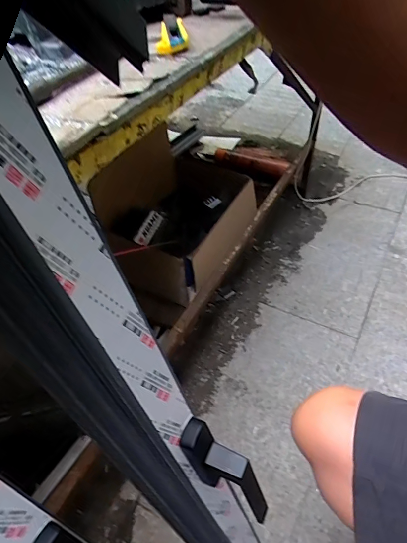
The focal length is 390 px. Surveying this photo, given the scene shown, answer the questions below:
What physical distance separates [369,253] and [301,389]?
0.570 m

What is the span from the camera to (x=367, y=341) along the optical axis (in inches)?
40.32

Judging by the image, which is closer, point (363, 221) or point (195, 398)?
point (195, 398)

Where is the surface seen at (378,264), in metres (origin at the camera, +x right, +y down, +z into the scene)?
(0.555, -0.021, 1.226)

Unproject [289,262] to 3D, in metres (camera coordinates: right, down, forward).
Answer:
(0.277, -0.028, 1.254)

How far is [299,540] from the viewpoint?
2.383 ft

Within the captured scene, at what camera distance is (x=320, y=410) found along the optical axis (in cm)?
51.1

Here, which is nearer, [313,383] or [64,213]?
[64,213]

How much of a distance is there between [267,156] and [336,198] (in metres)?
0.408

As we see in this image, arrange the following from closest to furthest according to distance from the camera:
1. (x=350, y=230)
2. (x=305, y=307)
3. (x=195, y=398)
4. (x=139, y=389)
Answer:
(x=139, y=389)
(x=195, y=398)
(x=305, y=307)
(x=350, y=230)

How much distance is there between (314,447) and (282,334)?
0.552m

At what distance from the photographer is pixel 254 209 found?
3.625 feet

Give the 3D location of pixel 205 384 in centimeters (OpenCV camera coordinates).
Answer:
(0.6, 28.1, 96.0)

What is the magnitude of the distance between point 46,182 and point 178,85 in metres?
0.342

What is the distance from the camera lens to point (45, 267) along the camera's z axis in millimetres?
218

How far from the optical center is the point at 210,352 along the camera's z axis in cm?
102.2

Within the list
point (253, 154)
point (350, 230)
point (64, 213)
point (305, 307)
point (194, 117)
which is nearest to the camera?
point (64, 213)

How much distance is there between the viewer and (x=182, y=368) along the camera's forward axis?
0.989 m

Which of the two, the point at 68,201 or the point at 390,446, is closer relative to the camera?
the point at 68,201

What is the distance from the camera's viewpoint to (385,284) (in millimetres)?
1164

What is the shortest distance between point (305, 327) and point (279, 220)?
1.513ft

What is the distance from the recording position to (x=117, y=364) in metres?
0.280

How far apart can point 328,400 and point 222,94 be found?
7.220 feet
